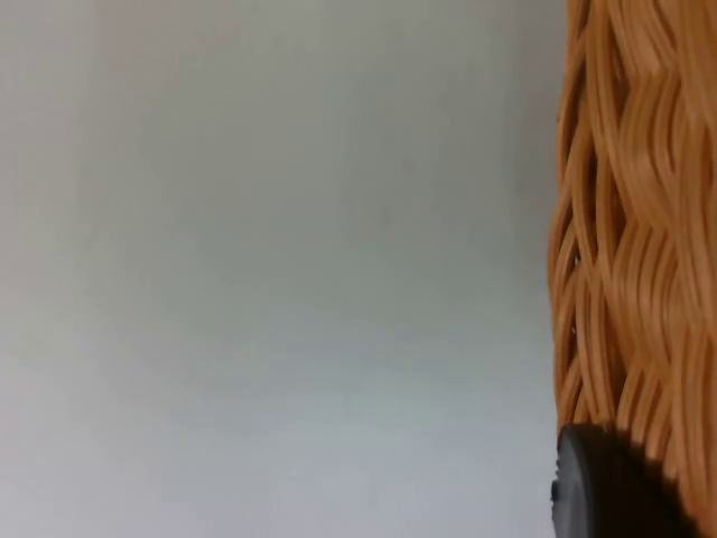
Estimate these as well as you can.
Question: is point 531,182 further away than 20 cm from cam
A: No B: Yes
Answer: B

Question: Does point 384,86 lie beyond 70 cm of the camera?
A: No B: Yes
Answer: A

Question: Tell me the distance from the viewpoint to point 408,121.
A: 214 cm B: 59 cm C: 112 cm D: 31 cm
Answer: D

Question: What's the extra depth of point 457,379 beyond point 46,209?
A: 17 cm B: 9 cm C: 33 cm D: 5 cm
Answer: D

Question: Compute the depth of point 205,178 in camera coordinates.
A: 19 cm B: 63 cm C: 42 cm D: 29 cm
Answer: D

